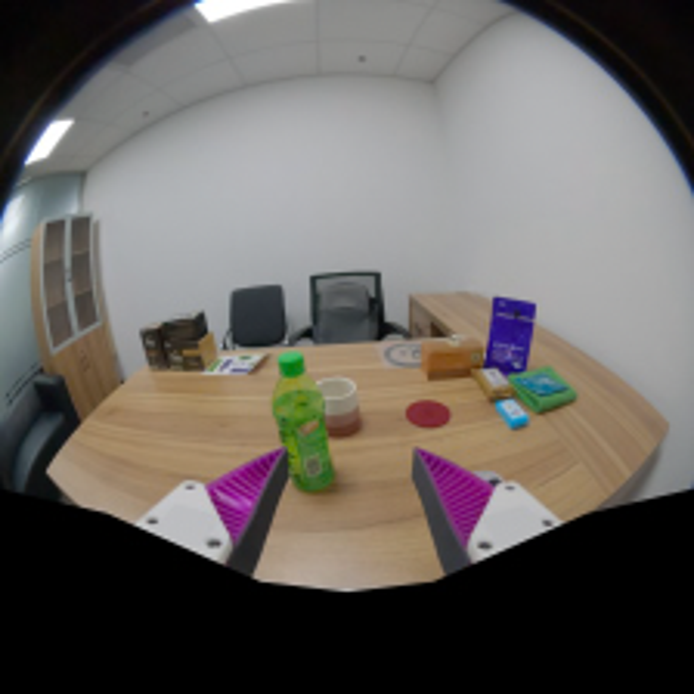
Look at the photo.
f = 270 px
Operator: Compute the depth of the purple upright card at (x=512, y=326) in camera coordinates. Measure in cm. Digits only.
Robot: 57.5
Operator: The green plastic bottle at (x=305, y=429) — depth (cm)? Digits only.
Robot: 29.7
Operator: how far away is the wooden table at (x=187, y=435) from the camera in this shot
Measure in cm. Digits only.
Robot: 44.9
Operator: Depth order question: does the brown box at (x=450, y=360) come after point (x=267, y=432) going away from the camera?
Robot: Yep.
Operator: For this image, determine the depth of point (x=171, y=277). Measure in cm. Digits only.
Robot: 175.5
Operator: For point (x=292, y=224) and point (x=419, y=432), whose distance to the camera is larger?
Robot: point (x=292, y=224)
